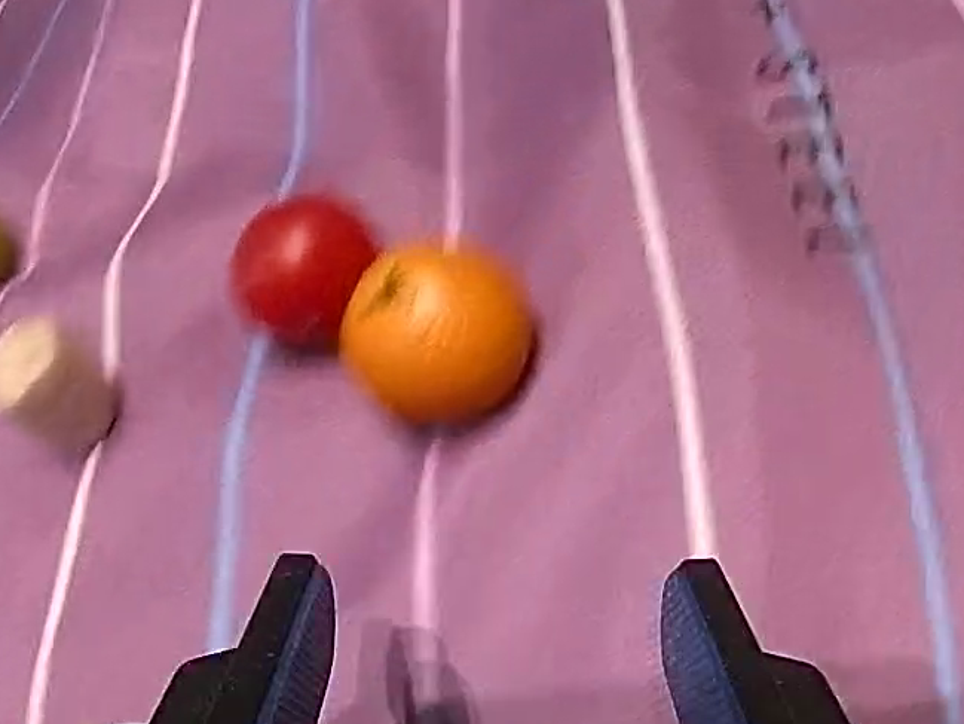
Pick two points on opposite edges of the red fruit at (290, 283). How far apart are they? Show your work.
Physical span ≈ 3.1 cm
Endpoints: (266, 335), (332, 196)
Span in the image = √((332 - 266)² + (335 - 196)²) = 154 px
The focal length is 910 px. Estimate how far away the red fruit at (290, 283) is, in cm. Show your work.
Depth = focal length · physical span / span in the image = 910 · 3.1 / 154 = 18.3 cm
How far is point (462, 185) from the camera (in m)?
0.203
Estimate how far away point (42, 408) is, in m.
0.181
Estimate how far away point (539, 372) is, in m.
0.170
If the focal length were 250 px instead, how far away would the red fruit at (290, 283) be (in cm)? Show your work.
Depth = focal length · physical span / span in the image = 250 · 3.1 / 154 = 5.0 cm
